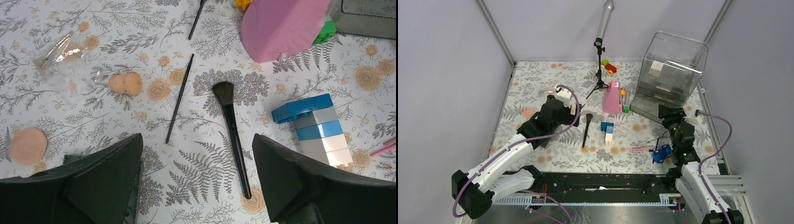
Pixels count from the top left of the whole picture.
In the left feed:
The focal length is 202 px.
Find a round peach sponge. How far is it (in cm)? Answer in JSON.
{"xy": [28, 146], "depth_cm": 33.1}
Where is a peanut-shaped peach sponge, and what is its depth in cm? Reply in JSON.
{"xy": [126, 83], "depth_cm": 31.6}
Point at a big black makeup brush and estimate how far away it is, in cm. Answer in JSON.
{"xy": [232, 126], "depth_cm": 32.5}
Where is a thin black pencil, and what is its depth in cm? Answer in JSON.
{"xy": [179, 98], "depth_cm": 34.4}
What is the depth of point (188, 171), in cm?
32.3
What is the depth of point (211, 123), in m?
0.338
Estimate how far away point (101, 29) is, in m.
0.376
